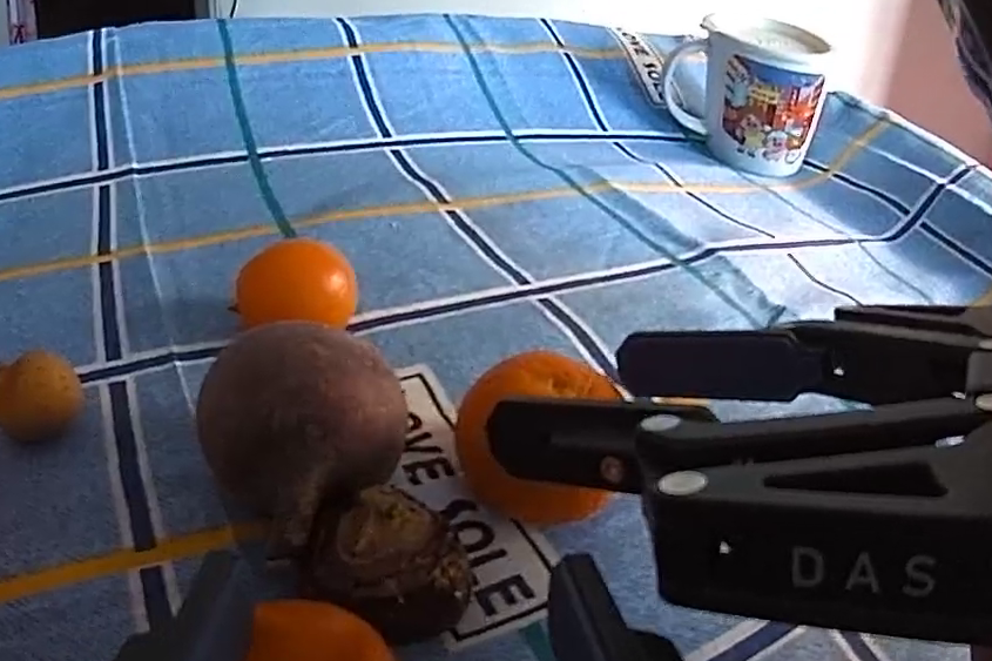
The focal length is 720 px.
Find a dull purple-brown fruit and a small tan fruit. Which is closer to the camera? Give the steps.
Dull purple-brown fruit: at (299, 405), depth ≈ 15.3 cm
Small tan fruit: at (32, 399), depth ≈ 18.1 cm
Comparison: 15.3 < 18.1
Closer to the camera: dull purple-brown fruit
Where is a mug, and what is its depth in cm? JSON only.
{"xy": [762, 98], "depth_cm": 39.6}
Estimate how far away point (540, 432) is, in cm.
14.9
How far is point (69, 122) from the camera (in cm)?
33.7
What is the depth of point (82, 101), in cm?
34.5
